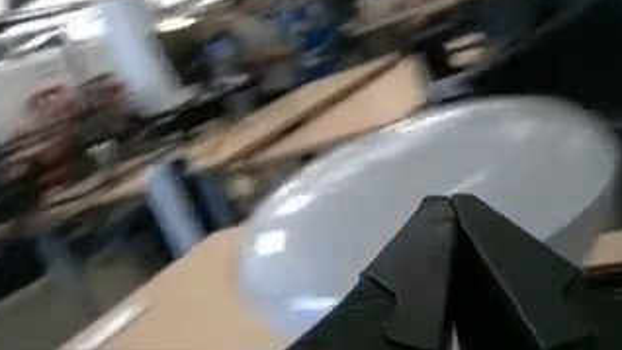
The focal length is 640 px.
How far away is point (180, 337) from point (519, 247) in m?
1.06

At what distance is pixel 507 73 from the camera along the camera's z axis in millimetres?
189

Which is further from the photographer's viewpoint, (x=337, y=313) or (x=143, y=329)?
(x=143, y=329)

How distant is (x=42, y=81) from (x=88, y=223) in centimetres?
169.4

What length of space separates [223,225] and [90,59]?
299.0cm

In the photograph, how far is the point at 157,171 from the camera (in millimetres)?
2341

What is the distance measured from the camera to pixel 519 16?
22.7cm

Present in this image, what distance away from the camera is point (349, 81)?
3404 mm

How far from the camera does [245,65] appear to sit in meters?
4.74

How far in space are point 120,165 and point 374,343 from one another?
379.6 centimetres

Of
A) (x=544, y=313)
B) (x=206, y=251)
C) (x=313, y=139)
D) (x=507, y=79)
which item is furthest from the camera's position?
(x=313, y=139)

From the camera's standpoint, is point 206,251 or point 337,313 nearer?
point 337,313

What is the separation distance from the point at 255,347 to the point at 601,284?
499 mm

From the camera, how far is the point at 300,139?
8.445ft

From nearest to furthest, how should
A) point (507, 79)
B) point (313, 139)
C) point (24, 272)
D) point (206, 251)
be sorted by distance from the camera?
point (507, 79) < point (206, 251) < point (313, 139) < point (24, 272)

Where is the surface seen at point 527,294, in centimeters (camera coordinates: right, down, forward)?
(2.4, 1.3, 6.8)

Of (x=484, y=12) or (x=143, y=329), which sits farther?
(x=143, y=329)

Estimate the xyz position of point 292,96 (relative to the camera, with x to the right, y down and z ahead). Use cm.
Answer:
(-9.7, -45.2, 366.2)

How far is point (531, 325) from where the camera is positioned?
63mm

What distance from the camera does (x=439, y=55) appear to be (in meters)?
0.29

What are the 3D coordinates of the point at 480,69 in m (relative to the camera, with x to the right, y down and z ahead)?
(0.052, -0.033, 0.190)

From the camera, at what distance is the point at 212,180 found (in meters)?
2.44
